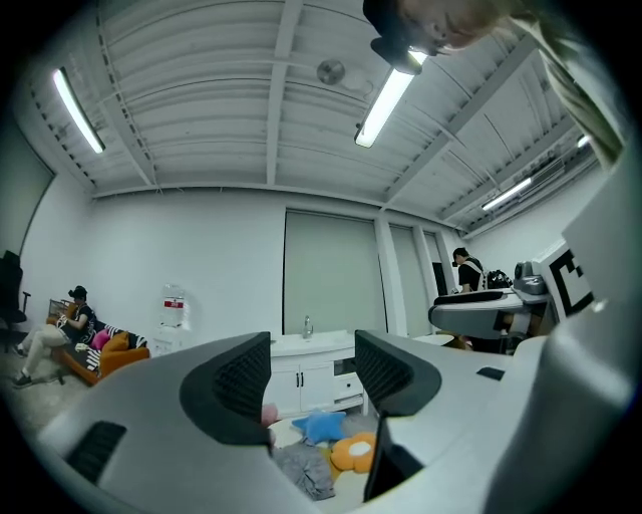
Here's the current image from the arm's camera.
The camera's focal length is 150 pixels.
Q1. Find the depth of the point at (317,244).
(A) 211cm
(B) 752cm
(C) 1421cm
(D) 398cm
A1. (A) 211cm

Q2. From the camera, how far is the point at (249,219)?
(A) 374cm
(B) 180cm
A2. (B) 180cm

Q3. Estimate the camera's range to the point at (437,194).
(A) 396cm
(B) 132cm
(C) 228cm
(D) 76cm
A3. (C) 228cm

